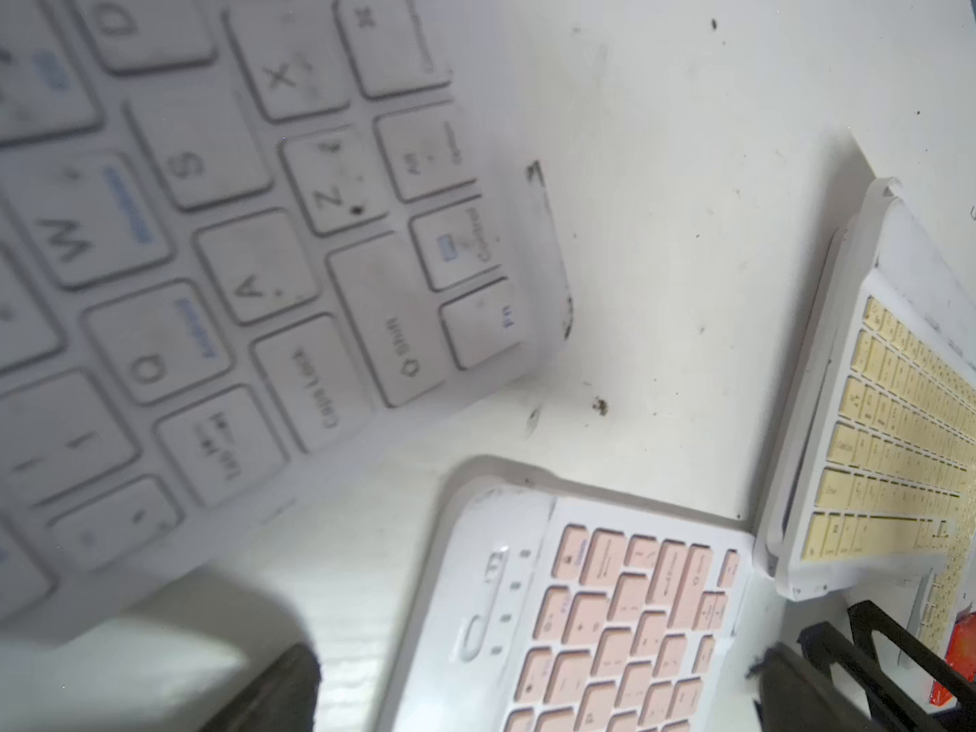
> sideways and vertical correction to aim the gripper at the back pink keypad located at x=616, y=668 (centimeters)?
right 2.7 and down 5.3
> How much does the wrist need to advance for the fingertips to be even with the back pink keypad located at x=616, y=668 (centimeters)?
3.7
